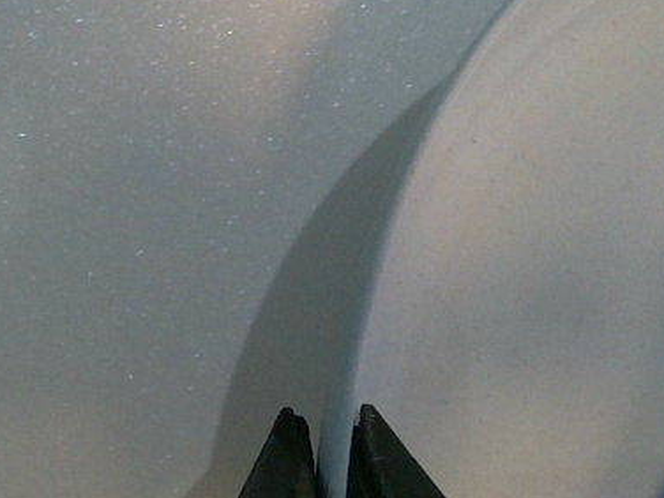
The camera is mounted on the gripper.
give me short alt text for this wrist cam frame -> Gripper fingers at a pale curved rim
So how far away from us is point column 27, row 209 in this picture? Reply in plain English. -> 9.9 centimeters.
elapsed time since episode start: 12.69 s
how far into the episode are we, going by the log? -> We're 12.69 s into the episode.
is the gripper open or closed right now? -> Nearly closed
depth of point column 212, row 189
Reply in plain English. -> Its depth is about 10.5 centimeters.
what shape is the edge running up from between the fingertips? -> It's a smooth curve that bends to the right as it goes up.
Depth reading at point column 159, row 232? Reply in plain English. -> The camera is 10.3 centimeters from point column 159, row 232.
